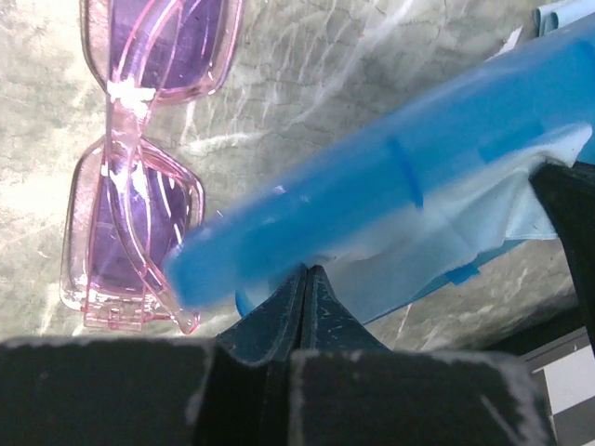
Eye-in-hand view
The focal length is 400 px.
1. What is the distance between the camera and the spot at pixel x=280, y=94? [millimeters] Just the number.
143
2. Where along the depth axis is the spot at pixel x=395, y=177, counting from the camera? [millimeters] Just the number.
113
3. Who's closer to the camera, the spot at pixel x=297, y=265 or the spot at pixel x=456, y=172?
spot at pixel x=456, y=172
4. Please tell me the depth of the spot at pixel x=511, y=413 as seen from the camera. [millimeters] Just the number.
29
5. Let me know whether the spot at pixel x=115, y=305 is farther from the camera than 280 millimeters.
No.
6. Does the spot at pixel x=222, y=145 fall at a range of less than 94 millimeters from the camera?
No.
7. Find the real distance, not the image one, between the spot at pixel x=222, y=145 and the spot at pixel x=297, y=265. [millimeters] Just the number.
51
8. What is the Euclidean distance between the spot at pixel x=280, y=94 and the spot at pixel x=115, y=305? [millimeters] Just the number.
105
